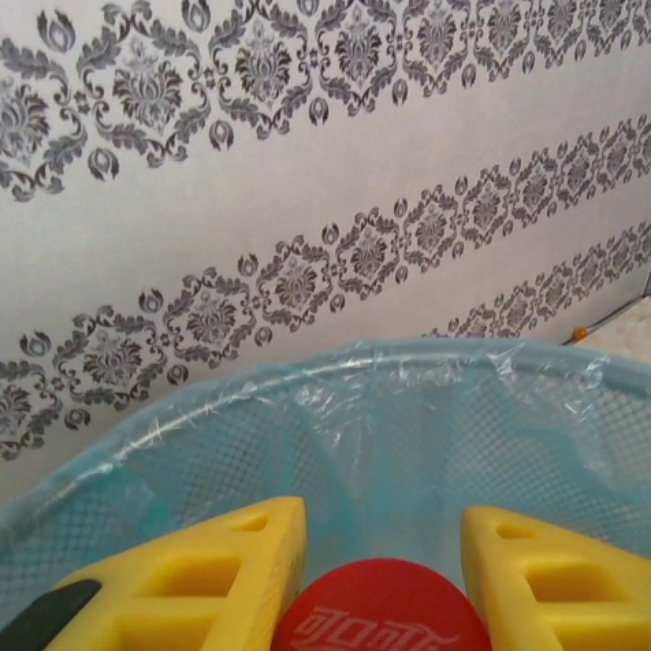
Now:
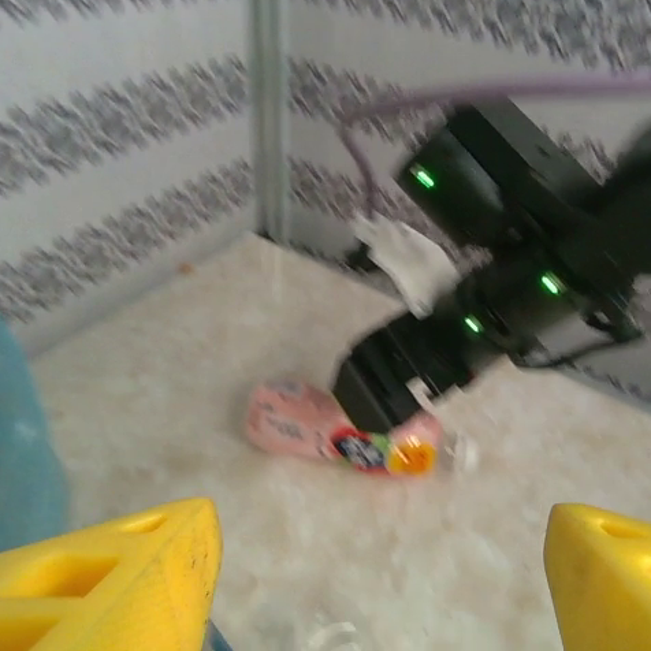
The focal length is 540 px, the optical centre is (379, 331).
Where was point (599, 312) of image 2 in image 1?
moved
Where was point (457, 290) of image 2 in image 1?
out of view
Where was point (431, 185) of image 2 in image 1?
out of view
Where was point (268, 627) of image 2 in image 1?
out of view
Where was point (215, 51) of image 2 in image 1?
out of view
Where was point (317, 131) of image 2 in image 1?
out of view
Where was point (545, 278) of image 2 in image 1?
out of view
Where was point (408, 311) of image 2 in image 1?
out of view
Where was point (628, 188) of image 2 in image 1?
moved
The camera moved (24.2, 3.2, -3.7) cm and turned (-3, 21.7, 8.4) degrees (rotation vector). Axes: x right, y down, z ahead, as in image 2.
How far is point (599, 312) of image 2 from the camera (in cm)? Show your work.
In image 1: it moved, so can't triangulate
Depth by eye ≈ 27.1 cm
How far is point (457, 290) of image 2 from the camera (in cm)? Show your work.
In image 1: out of view, so can't triangulate
Depth by eye ≈ 32.5 cm
